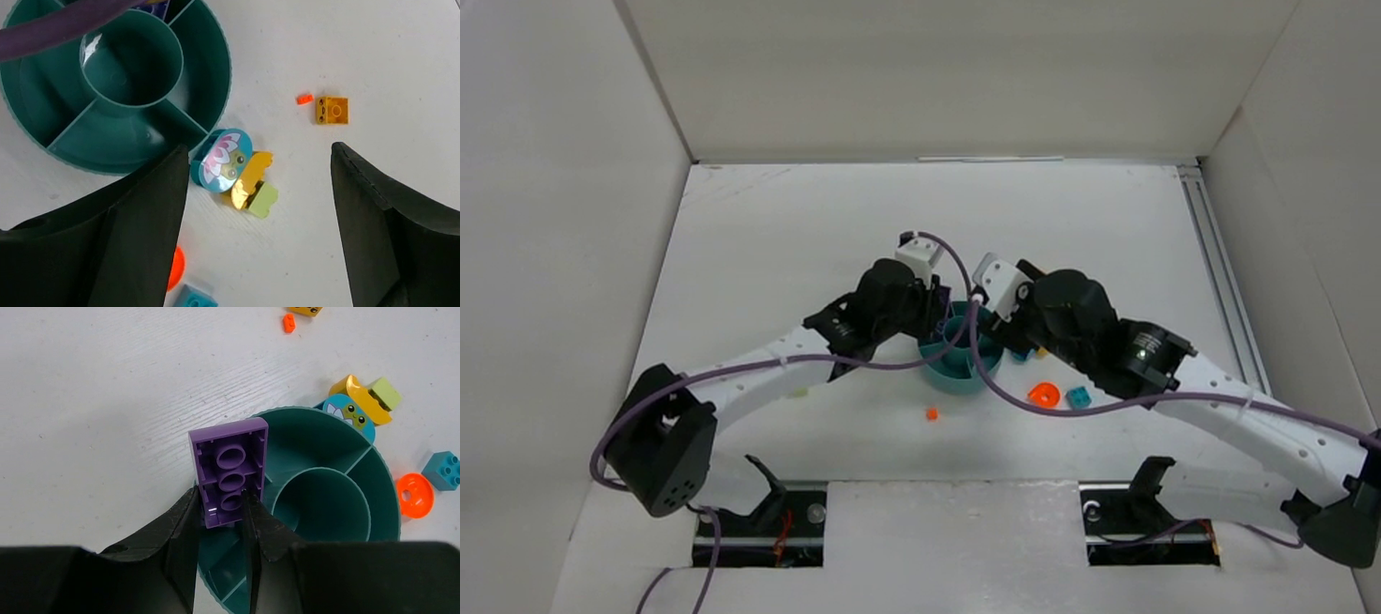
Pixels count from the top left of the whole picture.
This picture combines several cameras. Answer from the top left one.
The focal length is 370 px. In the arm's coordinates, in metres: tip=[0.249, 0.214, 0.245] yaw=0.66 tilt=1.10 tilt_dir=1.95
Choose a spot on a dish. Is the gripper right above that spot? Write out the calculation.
Dish: pixel (220, 78)
Spot straight below the gripper: (152, 157)
Error right in the image ~ 0.034 m
Error up in the image ~ 0.061 m
Image right, in the arm's axes = (cos(yaw), sin(yaw)) = (cos(0.66), sin(0.66)) = (0.790, 0.613)
Image up, in the arm's axes = (-sin(yaw), cos(yaw)) = (-0.613, 0.790)
Move = error right * image right + error up * image up = 0.034 * (0.790, 0.613) + 0.061 * (-0.613, 0.790) = (-0.011, 0.069) m
Goal = tip + move = (0.249, 0.214) + (-0.011, 0.069) = (0.238, 0.283) m
Distance to move = sqrt((-0.011)**2 + 0.069**2) = 0.070 m
Lined up (within 0.02 m)? 0.070 >= 0.02, so no
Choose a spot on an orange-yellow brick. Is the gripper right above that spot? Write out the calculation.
Orange-yellow brick: pixel (332, 111)
Spot straight below the gripper: (152, 157)
Error right in the image ~ 0.189 m
Error up in the image ~ 0.049 m
Image right, in the arm's axes = (cos(yaw), sin(yaw)) = (cos(0.66), sin(0.66)) = (0.790, 0.613)
Image up, in the arm's axes = (-sin(yaw), cos(yaw)) = (-0.613, 0.790)
Move = error right * image right + error up * image up = 0.189 * (0.790, 0.613) + 0.049 * (-0.613, 0.790) = (0.119, 0.155) m
Goal = tip + move = (0.249, 0.214) + (0.119, 0.155) = (0.368, 0.369) m
Distance to move = sqrt(0.119**2 + 0.155**2) = 0.195 m
Lined up (within 0.02 m)? 0.195 >= 0.02, so no
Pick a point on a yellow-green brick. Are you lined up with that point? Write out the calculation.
Yellow-green brick: pixel (263, 201)
Spot straight below the gripper: (152, 157)
Error right in the image ~ 0.100 m
Error up in the image ~ -0.042 m
Image right, in the arm's axes = (cos(yaw), sin(yaw)) = (cos(0.66), sin(0.66)) = (0.790, 0.613)
Image up, in the arm's axes = (-sin(yaw), cos(yaw)) = (-0.613, 0.790)
Move = error right * image right + error up * image up = 0.100 * (0.790, 0.613) + (-0.042) * (-0.613, 0.790) = (0.105, 0.028) m
Goal = tip + move = (0.249, 0.214) + (0.105, 0.028) = (0.354, 0.242) m
Distance to move = sqrt(0.105**2 + 0.028**2) = 0.109 m
Lined up (within 0.02 m)? 0.109 >= 0.02, so no
